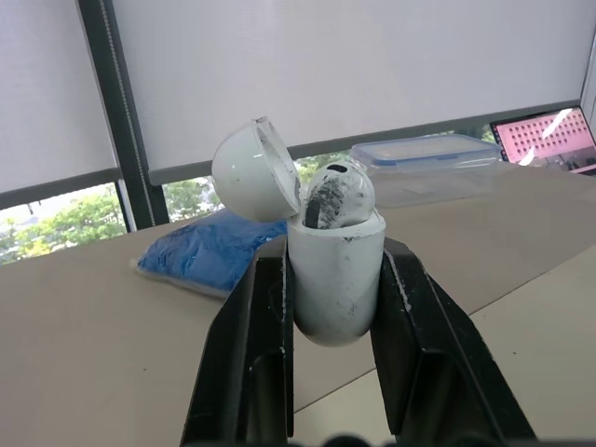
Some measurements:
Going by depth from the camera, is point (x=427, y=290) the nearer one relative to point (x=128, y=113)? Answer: Yes.
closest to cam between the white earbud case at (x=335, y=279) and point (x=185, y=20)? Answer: The white earbud case at (x=335, y=279).
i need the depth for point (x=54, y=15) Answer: About 572 mm.
